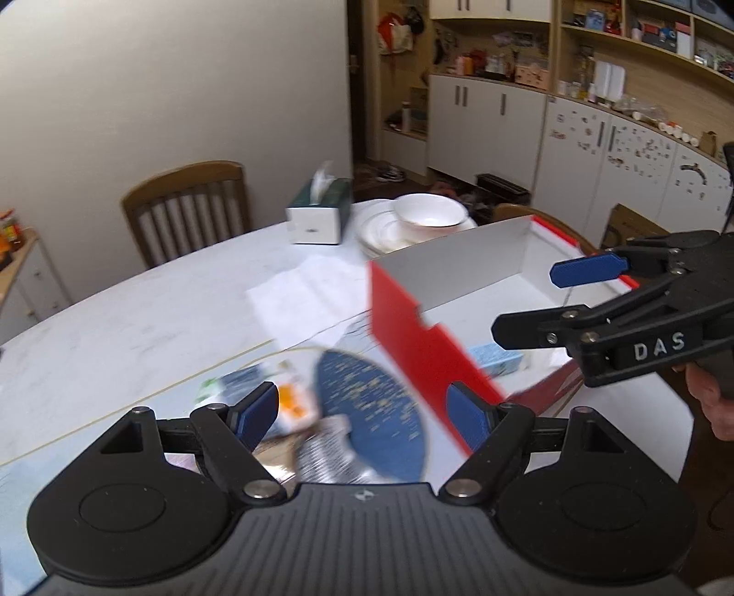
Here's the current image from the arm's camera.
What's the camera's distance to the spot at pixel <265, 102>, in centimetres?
104.2 cm, roughly.
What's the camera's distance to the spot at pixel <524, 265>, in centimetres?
50.3 cm, roughly.
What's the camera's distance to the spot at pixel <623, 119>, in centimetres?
119.3 cm, roughly.
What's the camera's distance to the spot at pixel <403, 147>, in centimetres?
280.1 cm, roughly.
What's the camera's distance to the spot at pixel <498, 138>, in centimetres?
193.9 cm, roughly.
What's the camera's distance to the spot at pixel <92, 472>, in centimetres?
5.1 cm, roughly.
